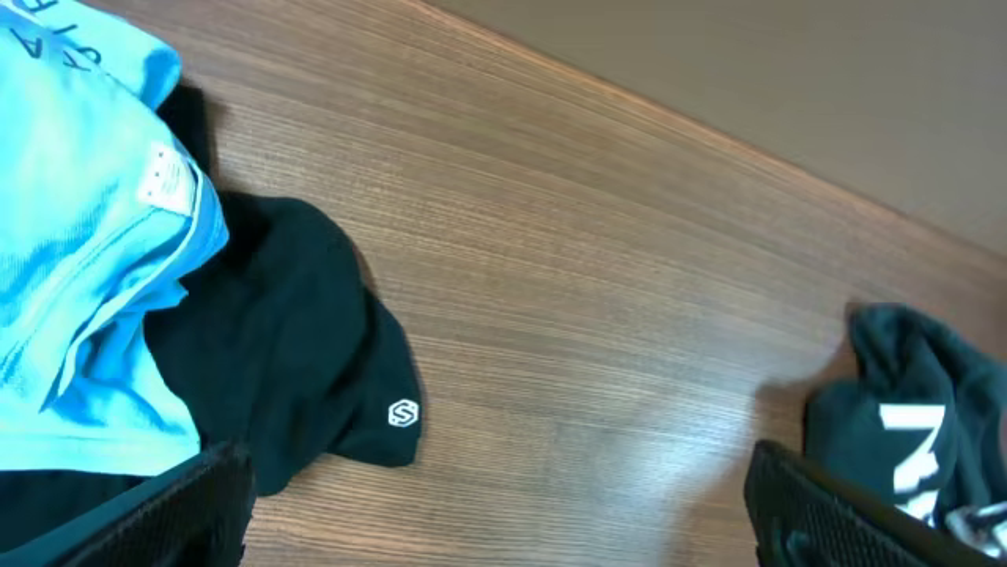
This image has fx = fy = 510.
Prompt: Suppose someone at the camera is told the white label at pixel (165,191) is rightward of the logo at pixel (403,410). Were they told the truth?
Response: no

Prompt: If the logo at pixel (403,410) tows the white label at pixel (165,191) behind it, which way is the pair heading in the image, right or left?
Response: right

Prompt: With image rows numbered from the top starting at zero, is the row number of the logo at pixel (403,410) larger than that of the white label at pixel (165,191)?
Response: yes

